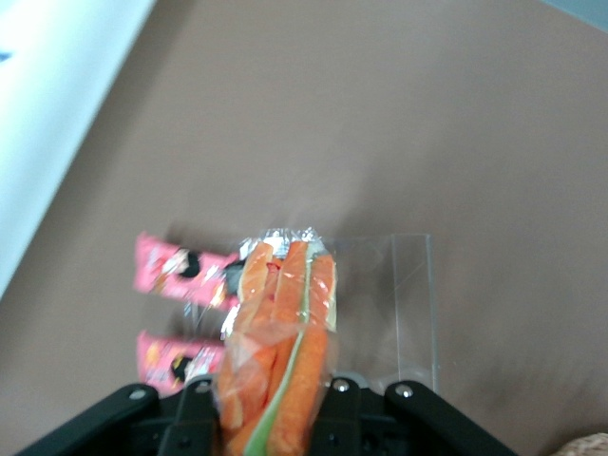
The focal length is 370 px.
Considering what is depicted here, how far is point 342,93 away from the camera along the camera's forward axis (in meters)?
0.42

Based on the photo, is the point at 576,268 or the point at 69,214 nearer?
the point at 576,268

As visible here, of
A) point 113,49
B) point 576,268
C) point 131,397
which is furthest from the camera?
point 113,49

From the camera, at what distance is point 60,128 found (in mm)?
449

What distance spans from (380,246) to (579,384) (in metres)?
0.26

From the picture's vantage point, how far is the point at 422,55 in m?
0.42

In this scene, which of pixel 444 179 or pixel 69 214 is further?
pixel 69 214

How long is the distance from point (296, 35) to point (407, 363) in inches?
15.79

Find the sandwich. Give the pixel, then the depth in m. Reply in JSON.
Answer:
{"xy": [277, 342], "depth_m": 0.113}

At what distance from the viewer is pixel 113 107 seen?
45.1cm

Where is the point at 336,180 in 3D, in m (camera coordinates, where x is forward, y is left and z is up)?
(0.423, -0.033, 0.055)

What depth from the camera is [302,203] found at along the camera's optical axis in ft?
1.40

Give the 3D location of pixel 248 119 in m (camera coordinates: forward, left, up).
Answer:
(0.434, 0.071, 0.130)

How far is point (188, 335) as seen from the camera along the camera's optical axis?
436mm

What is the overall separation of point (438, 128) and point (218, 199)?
26.7cm

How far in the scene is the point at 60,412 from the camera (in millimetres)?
451

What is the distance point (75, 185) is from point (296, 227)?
284 mm

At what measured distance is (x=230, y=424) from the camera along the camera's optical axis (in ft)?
0.28
